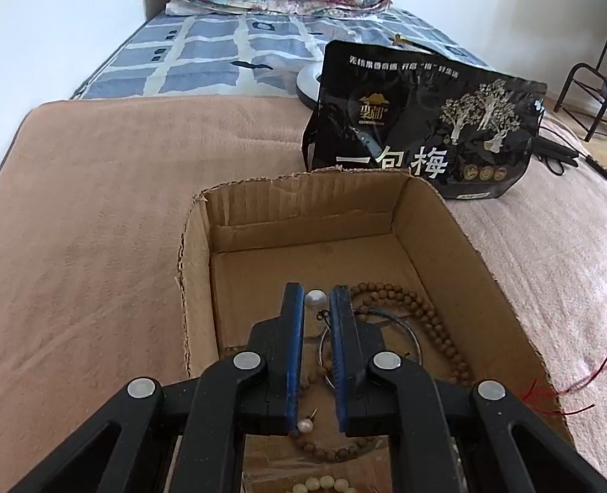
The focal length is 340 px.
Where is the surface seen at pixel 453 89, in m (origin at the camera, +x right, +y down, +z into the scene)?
(0.128, -0.131, 0.248)

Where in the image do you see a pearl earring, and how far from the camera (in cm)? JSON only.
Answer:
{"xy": [315, 301], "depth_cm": 23.3}

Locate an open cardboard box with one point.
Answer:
(198,279)

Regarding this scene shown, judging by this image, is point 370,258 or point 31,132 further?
point 31,132

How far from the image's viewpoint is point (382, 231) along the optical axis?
28.0cm

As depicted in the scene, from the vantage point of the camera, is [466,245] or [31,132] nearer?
[466,245]

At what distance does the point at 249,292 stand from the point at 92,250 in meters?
0.14

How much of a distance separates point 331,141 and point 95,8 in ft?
1.97

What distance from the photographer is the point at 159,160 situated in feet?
1.05

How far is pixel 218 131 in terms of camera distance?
364 mm

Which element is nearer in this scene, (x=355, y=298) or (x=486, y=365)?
(x=486, y=365)

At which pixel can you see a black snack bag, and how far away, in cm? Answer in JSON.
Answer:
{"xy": [428, 119], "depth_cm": 26.8}

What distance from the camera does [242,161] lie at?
336 millimetres

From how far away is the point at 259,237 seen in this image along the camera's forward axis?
253 mm

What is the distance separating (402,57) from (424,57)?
0.02 metres

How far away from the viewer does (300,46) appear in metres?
0.63

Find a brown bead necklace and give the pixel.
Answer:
(428, 312)

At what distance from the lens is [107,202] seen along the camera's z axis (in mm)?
274

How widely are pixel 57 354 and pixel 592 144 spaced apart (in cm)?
218.7

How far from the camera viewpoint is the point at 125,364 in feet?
0.62

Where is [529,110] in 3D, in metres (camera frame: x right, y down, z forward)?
(0.228, -0.131, 0.268)
